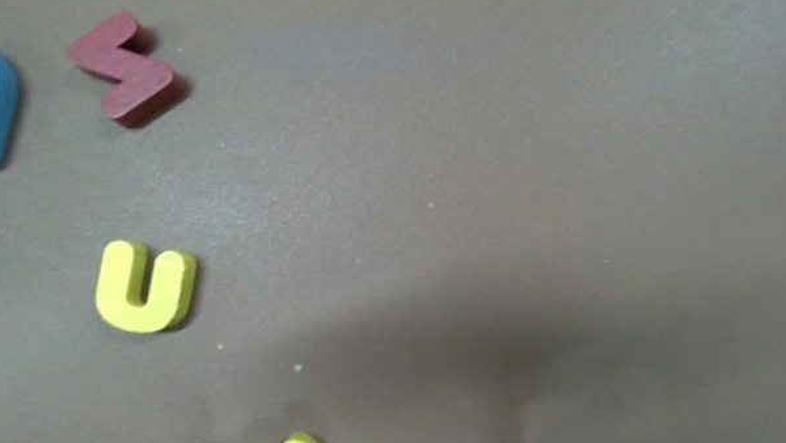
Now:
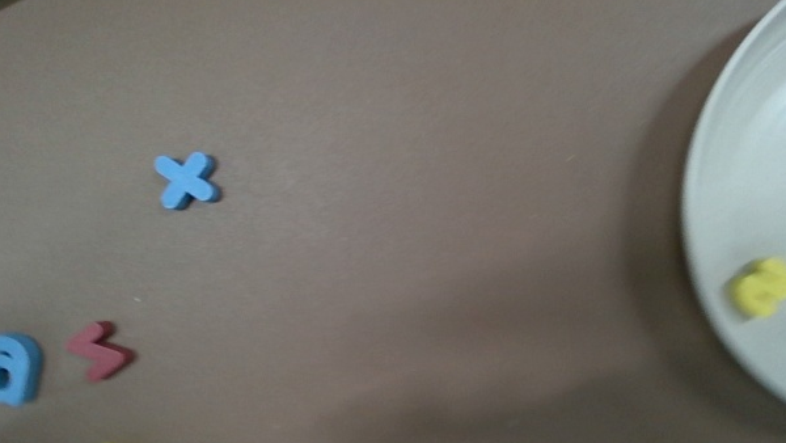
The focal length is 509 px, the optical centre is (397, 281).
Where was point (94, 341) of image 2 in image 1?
[121, 45]
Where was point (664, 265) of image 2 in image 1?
out of view
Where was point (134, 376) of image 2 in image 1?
[185, 123]
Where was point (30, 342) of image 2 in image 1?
[0, 59]
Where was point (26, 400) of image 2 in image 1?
out of view
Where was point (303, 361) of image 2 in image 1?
[478, 91]
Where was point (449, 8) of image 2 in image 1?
out of view
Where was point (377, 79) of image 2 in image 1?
out of view
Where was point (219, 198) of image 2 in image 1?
out of view
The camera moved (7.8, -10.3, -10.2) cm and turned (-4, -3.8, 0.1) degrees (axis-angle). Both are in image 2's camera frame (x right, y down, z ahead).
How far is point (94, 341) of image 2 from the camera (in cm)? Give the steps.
Match in image 1: (121, 45)
Lens distortion: small
Corrected for the turn = (121, 45) rotated by (4, 3.8, -0.1) degrees = (154, 10)
Parallax in y = 10 - 341 = -331 px
Pixels from centre = 10 - 281 = -271 px
Depth = (focal length · move down - pixels from centre · move ahead) / parallax = (509 · (-10.3) - (-271) · (-10.2)) / (-331) = (-5242.7 - 2764.2) / (-331) = -8006.9 / (-331) = 24.2 cm
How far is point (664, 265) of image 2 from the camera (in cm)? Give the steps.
Match in image 1: out of view, so can't triangulate
Depth by eye ≈ 22.7 cm
